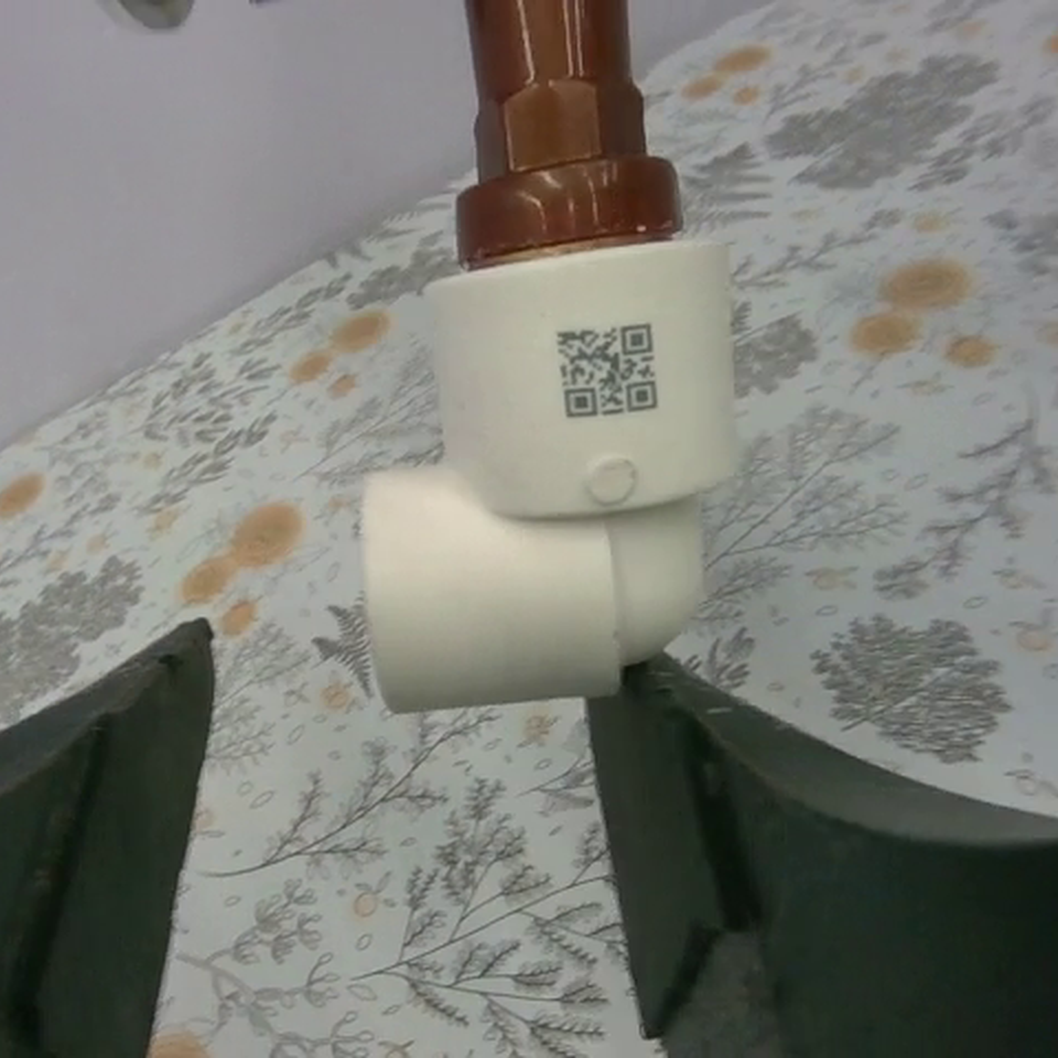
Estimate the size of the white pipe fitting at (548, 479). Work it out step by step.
Actual size: about 5.5 cm
Endpoints: (541, 259), (556, 695)
Size in the image = sqrt((556 - 541)^2 + (695 - 259)^2) = 436 px
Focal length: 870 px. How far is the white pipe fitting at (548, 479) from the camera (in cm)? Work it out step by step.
Distance from the camera = focal length * actual size / size in the image = 870 * 5.5 / 436 = 11.0 cm
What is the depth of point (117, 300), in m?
0.617
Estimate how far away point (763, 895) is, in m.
0.077
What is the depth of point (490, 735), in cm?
35.6
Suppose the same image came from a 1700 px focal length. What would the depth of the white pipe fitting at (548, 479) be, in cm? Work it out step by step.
Distance from the camera = focal length * actual size / size in the image = 1700 * 5.5 / 436 = 21.4 cm
